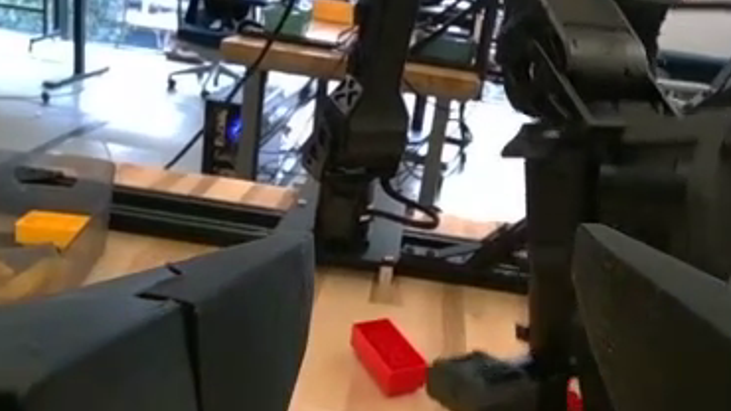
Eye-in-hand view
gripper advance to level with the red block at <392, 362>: 29.5 cm.
